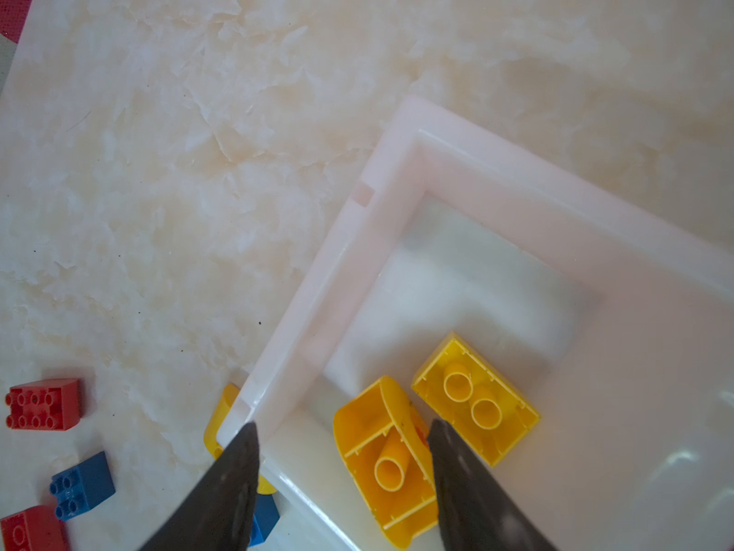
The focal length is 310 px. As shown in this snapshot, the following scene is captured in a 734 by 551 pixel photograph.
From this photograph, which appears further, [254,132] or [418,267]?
[254,132]

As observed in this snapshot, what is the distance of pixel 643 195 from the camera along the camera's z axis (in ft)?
0.516

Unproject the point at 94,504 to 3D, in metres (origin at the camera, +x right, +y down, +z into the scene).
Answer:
(-0.202, 0.158, 0.219)

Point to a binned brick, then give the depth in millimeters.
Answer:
(476, 405), 154 millimeters

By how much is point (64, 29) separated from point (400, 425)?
40.0 cm

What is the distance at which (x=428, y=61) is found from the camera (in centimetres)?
17.8

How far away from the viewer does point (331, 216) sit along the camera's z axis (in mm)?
192

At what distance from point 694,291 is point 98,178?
0.353m

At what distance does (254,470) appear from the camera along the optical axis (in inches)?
3.64

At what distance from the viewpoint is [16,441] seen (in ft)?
0.854

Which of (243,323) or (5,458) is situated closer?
(243,323)

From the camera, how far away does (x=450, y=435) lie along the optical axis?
3.40 inches

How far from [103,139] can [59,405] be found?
19.9 centimetres

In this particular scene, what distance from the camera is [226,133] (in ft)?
0.684

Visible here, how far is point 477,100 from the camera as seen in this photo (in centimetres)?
17.3

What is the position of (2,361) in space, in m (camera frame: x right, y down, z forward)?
(-0.339, 0.075, 0.264)

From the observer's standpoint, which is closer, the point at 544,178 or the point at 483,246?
the point at 544,178

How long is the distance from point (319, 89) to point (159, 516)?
307 mm
